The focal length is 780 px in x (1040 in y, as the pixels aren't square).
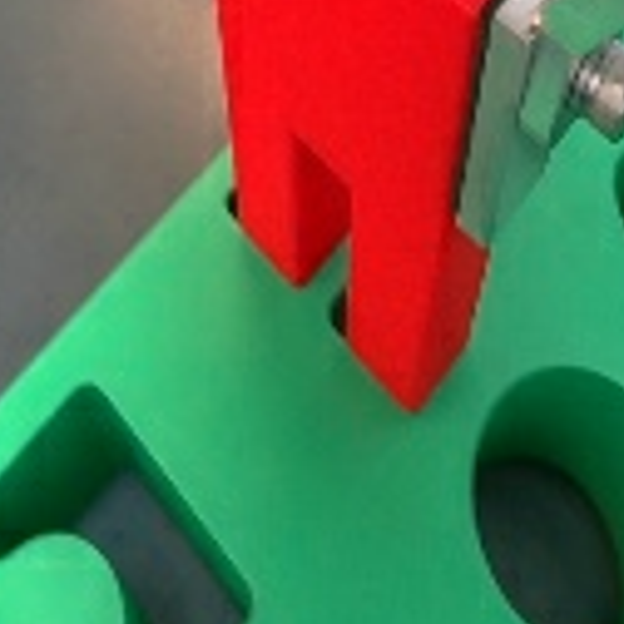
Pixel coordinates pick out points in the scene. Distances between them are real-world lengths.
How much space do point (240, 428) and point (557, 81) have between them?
0.358 feet

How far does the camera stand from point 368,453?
0.190m

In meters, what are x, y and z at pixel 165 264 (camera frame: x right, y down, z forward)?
(-0.039, -0.010, 0.208)

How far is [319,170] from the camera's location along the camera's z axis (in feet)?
0.592

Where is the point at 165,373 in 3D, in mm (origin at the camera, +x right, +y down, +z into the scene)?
(-37, 11, 197)

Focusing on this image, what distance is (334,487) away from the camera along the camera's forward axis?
0.613 ft

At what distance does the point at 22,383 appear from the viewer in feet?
0.642

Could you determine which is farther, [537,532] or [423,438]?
[537,532]

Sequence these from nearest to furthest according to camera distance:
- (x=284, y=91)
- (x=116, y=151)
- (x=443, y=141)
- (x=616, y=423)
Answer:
(x=443, y=141), (x=284, y=91), (x=616, y=423), (x=116, y=151)

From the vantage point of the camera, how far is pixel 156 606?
0.225 m

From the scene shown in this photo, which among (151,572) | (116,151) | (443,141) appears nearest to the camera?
(443,141)

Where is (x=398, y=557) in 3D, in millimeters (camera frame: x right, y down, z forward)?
(20, 42, 181)

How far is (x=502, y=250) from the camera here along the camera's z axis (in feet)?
0.689

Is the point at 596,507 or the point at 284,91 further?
the point at 596,507

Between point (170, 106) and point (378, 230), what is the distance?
15.6 centimetres

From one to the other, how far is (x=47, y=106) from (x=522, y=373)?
192 mm

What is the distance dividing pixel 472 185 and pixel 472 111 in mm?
12

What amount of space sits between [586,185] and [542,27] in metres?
0.122

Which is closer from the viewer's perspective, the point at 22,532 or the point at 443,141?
the point at 443,141

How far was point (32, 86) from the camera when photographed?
0.291 metres

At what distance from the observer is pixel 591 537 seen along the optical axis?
0.233 metres

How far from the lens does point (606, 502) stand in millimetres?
229
